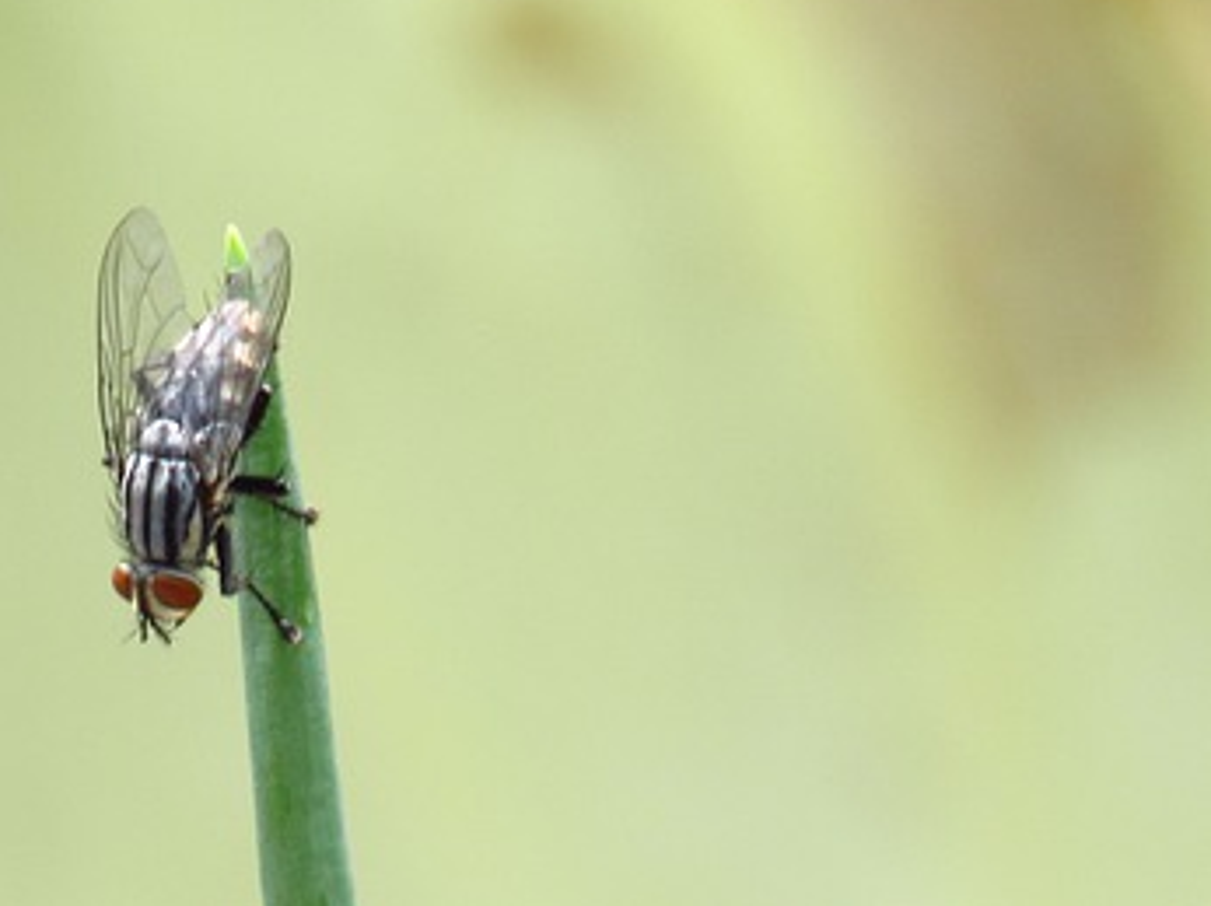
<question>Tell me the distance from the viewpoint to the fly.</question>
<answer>148 mm</answer>
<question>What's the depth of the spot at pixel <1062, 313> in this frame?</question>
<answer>197 mm</answer>
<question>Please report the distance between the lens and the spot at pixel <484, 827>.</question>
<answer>192 mm</answer>
